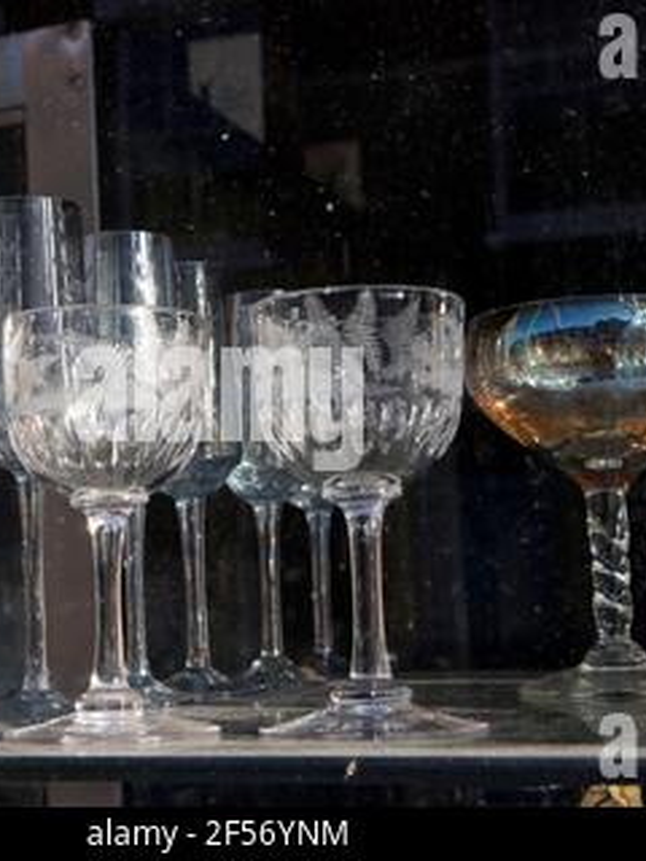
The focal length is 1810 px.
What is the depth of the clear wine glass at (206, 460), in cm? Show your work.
Edge pixels: (206, 263), (187, 699)
Real span ≈ 19.0 cm
Span in the image = √((206 - 187)² + (699 - 263)²) = 436 px
Distance from the camera = focal length × real span / span in the image = 1810 × 19.0 / 436 = 78.9 cm
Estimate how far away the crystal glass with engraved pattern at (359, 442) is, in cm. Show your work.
Edge pixels: (362, 284), (376, 739)
Real span ≈ 15.4 cm
Span in the image = √((376 - 362)² + (739 - 284)²) = 455 px
Distance from the camera = focal length × real span / span in the image = 1810 × 15.4 / 455 = 61.3 cm
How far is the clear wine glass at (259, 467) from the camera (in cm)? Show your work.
Edge pixels: (251, 290), (272, 693)
Real span ≈ 17.9 cm
Span in the image = √((272 - 251)² + (693 - 290)²) = 404 px
Distance from the camera = focal length × real span / span in the image = 1810 × 17.9 / 404 = 80.2 cm
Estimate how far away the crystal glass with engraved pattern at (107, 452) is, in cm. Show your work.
Edge pixels: (104, 303), (113, 736)
Real span ≈ 14.9 cm
Span in the image = √((113 - 104)² + (736 - 303)²) = 433 px
Distance from the camera = focal length × real span / span in the image = 1810 × 14.9 / 433 = 62.3 cm
